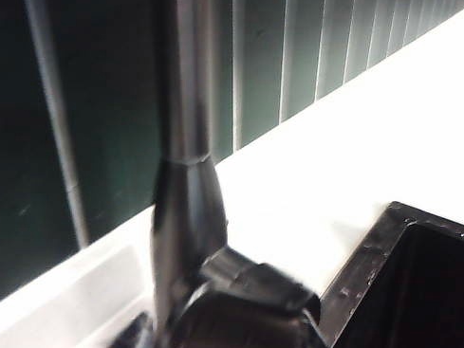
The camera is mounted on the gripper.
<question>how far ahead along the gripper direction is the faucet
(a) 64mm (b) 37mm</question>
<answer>b</answer>
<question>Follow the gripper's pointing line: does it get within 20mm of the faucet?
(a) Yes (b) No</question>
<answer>b</answer>
